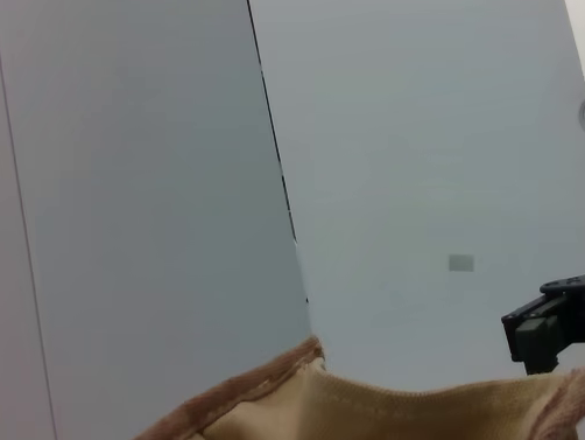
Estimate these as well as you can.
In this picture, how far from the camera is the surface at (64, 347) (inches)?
21.7 in
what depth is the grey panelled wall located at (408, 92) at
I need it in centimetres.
90.6 cm
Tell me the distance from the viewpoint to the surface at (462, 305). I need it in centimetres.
90.6 cm
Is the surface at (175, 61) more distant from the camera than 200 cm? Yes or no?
no
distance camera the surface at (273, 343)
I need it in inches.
31.6 in
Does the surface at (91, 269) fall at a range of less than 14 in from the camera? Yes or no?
no
